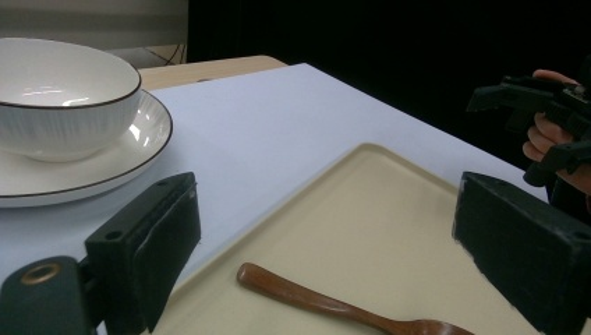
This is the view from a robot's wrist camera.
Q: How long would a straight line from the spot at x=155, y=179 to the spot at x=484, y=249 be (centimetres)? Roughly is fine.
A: About 25 cm, straight-line.
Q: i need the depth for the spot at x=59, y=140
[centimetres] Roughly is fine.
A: It's 20 cm away.
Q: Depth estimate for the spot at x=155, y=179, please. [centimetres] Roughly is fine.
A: About 26 cm.
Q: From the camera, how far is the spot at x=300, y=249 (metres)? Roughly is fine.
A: The depth is 0.24 m.
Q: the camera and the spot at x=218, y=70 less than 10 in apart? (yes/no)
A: no
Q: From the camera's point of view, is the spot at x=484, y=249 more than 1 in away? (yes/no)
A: yes
